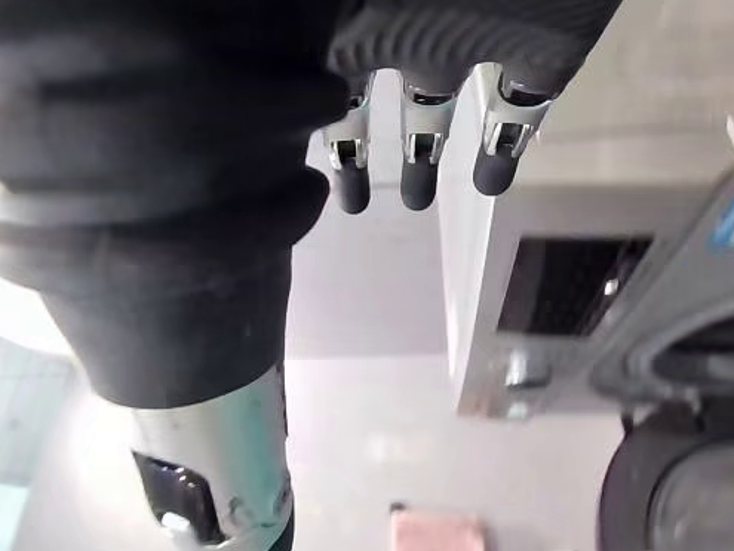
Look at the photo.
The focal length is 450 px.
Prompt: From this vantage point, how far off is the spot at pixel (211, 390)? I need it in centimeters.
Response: 6 cm

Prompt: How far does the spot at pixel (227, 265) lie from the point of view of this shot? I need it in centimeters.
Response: 5 cm

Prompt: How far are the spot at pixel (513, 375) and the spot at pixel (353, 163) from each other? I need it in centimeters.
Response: 45 cm

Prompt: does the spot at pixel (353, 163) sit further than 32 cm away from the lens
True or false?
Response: False

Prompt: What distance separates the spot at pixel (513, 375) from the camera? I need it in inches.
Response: 21 in

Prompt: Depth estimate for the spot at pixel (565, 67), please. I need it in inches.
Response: 3 in

